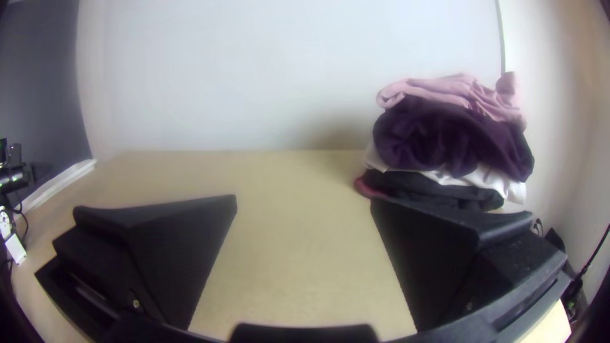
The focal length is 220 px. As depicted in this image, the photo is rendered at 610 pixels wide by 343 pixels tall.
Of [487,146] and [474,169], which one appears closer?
[487,146]

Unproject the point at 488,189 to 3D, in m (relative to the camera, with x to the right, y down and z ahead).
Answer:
(0.268, 0.064, 0.231)

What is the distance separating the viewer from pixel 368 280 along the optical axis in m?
0.199

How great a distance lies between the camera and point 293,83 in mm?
654

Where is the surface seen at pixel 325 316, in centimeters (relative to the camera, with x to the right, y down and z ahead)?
(1.9, 16.4, 16.3)

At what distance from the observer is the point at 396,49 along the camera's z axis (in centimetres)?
56.3

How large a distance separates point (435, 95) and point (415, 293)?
0.993 feet

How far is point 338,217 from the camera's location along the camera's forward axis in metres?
0.315

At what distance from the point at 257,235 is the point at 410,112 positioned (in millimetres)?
281

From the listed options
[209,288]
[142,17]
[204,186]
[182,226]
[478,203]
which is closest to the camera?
[182,226]

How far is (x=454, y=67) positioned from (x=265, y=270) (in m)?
0.725

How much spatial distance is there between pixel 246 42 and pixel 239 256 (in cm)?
61.6

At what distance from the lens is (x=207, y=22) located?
2.020ft

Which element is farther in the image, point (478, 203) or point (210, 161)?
point (210, 161)

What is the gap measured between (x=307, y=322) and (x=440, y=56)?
2.354 ft

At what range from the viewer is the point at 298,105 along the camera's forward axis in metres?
0.677

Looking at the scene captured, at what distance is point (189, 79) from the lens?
703 mm

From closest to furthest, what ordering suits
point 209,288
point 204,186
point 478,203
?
point 209,288
point 478,203
point 204,186

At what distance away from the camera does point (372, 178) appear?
350 millimetres

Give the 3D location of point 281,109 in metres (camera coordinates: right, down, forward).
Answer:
(-0.076, -0.115, 0.690)

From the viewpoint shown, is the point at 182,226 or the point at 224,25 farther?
the point at 224,25

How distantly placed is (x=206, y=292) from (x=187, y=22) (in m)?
0.822

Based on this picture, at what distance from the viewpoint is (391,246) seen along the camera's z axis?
0.272 ft
